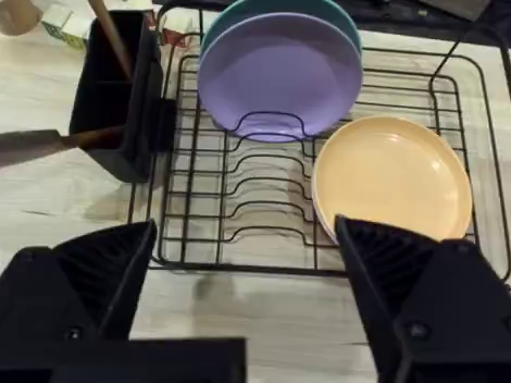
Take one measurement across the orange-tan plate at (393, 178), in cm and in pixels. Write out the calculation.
Real size ≈ 17.9 cm
Edge pixels: (311, 181), (467, 175)
Size in pixels = √((467 − 311)² + (181 − 175)²) = 156 px
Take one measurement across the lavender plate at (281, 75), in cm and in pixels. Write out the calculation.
Real size ≈ 17.3 cm
Edge pixels: (198, 77), (361, 77)
Size in pixels = 361 − 198 = 163 px
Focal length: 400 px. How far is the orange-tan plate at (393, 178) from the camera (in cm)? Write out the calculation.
Distance from the camera = focal length × real size ÷ size in pixels = 400 × 17.9 ÷ 156 = 45.9 cm
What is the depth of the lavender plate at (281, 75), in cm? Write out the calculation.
Distance from the camera = focal length × real size ÷ size in pixels = 400 × 17.3 ÷ 163 = 42.5 cm
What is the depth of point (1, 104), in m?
0.500
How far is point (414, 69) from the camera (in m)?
0.552
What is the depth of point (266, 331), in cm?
43.3
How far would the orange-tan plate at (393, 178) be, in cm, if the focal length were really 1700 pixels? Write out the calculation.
Distance from the camera = focal length × real size ÷ size in pixels = 1700 × 17.9 ÷ 156 = 195.1 cm
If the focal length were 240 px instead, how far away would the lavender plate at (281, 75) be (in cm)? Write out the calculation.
Distance from the camera = focal length × real size ÷ size in pixels = 240 × 17.3 ÷ 163 = 25.5 cm
